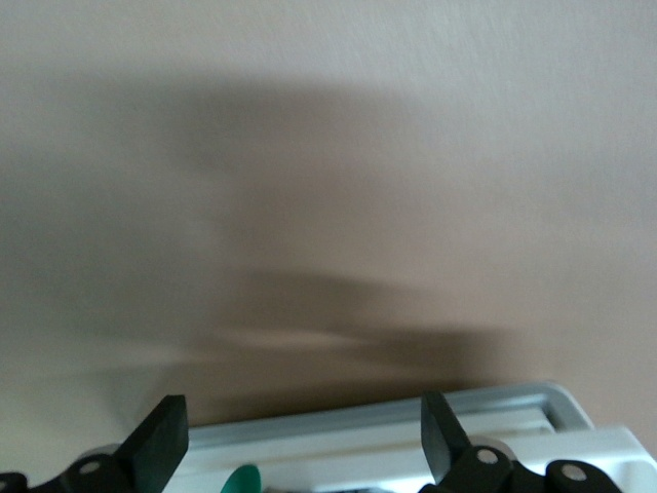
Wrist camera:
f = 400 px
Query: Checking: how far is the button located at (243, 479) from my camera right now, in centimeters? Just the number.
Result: 19.1
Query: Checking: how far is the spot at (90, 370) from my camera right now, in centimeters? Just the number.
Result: 24.3
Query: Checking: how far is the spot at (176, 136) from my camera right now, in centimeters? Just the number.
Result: 17.9
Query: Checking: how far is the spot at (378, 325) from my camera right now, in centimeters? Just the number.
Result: 22.0
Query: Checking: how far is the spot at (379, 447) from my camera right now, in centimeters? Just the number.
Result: 20.4
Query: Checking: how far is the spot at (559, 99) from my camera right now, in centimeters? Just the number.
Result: 16.6
